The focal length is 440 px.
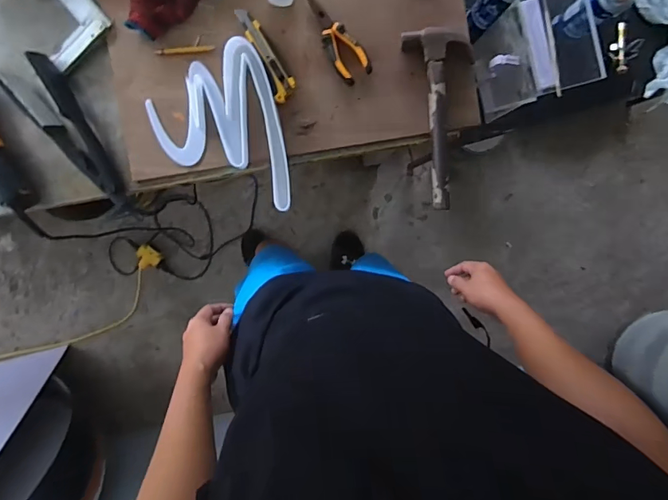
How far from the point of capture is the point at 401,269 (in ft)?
5.061

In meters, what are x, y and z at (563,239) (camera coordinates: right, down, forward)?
(0.806, -0.038, 1.542)

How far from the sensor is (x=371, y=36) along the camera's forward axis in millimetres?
733

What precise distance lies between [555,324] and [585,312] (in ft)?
0.348

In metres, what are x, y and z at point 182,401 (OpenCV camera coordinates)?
(-0.189, 0.188, 0.546)

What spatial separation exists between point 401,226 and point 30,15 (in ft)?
3.744

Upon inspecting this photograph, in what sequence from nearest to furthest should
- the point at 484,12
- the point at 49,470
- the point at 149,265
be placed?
the point at 484,12, the point at 49,470, the point at 149,265

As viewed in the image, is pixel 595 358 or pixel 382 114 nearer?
pixel 382 114

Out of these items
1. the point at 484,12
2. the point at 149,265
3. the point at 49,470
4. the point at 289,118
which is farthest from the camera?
the point at 149,265

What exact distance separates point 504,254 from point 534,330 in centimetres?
98.4

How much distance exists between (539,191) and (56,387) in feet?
5.406

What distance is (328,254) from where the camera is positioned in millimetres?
1537

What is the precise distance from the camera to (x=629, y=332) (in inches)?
58.62

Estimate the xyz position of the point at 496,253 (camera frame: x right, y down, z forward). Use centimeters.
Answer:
(56.2, 1.0, 151.1)

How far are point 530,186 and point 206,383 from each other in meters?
1.288

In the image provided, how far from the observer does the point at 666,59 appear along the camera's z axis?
2.998 feet

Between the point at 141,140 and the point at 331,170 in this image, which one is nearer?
the point at 141,140

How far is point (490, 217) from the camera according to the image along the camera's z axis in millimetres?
1487

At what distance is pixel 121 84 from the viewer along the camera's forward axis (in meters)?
0.712

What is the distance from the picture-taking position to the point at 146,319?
4.854 ft

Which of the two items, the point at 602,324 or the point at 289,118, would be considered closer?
the point at 289,118

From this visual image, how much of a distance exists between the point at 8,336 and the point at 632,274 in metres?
2.212

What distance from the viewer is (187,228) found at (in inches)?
58.29
